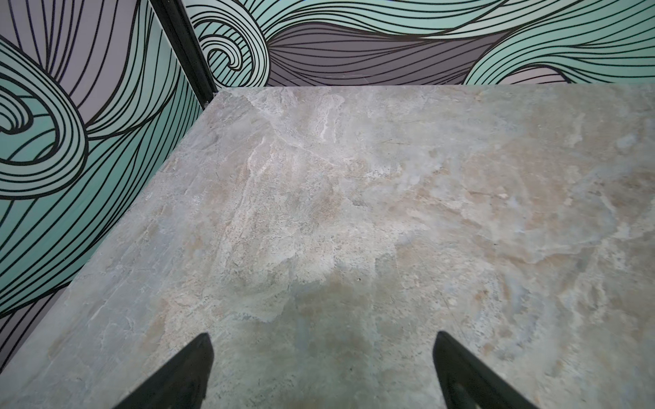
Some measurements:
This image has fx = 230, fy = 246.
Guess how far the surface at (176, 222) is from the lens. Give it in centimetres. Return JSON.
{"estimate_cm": 23.7}
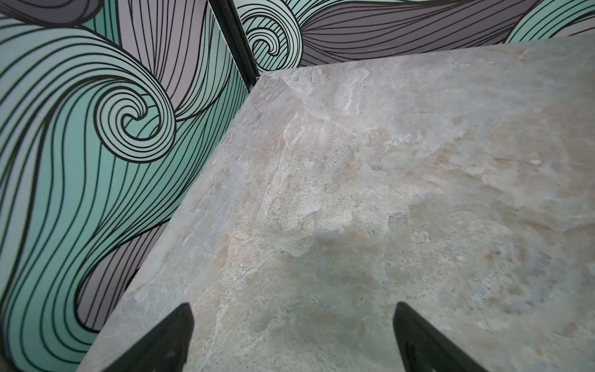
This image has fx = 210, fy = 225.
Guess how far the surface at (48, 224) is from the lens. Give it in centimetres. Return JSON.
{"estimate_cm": 20.8}
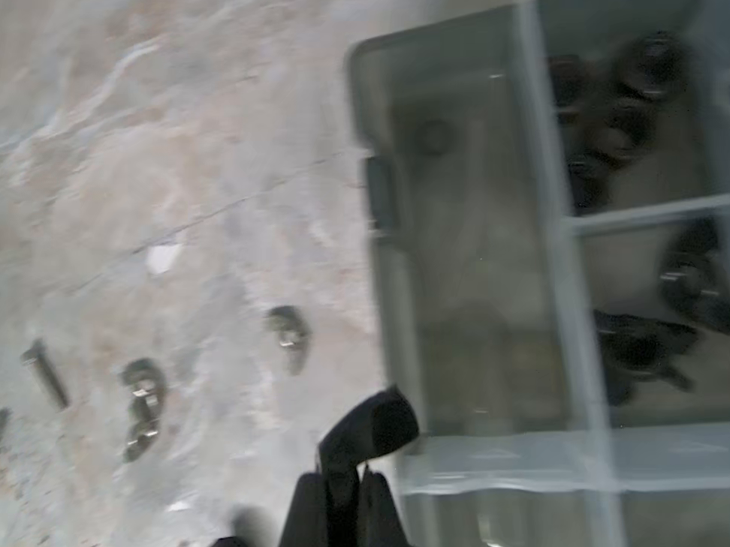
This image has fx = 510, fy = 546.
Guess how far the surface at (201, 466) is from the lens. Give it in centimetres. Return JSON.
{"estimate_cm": 24.7}
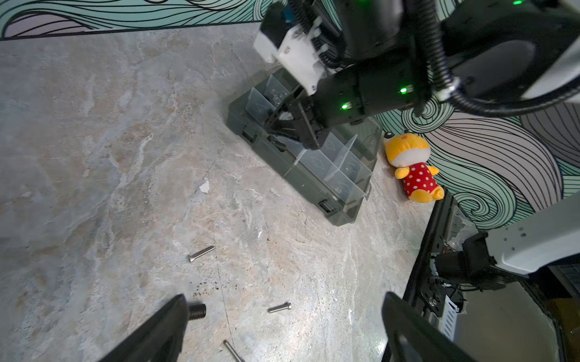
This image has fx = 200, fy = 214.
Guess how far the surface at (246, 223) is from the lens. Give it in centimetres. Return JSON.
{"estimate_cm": 33.2}
